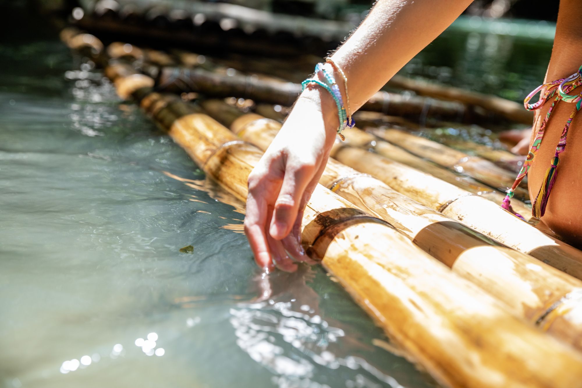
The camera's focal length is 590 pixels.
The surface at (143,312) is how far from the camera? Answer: 42.8 centimetres
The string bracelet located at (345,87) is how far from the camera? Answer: 46.8 centimetres
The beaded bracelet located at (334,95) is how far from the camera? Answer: 46.3 centimetres
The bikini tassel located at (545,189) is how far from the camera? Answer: 52.2 centimetres
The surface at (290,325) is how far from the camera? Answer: 42.9 centimetres
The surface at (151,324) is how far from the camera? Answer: 41.8 centimetres
